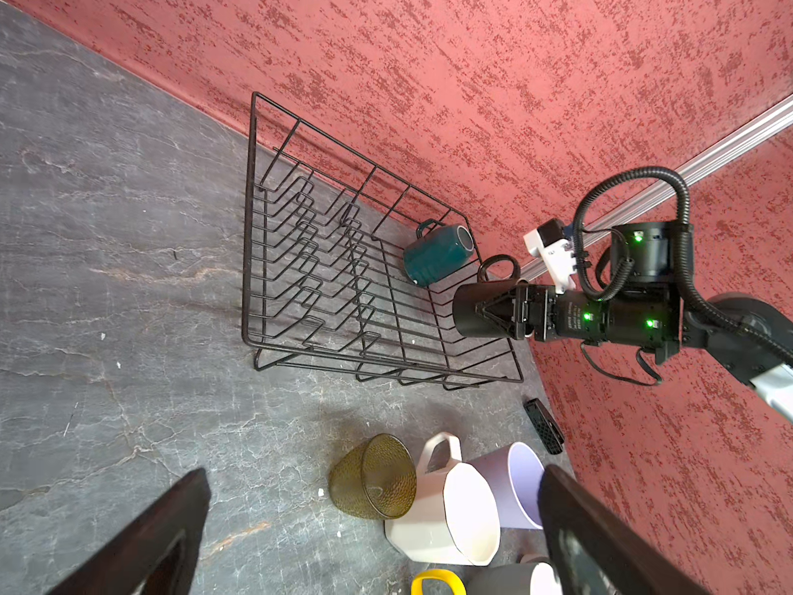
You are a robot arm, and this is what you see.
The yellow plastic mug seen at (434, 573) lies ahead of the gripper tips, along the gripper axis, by 126 mm.
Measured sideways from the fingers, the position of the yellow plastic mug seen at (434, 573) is 66 mm right.
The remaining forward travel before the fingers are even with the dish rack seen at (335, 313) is 371 mm.
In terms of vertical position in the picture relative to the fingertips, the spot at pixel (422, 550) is further down.
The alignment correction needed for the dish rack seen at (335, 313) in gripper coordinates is 50 mm left and 156 mm down.
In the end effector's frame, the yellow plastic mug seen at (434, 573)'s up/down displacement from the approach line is 305 mm down.
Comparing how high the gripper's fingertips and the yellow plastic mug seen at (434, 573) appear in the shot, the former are higher.
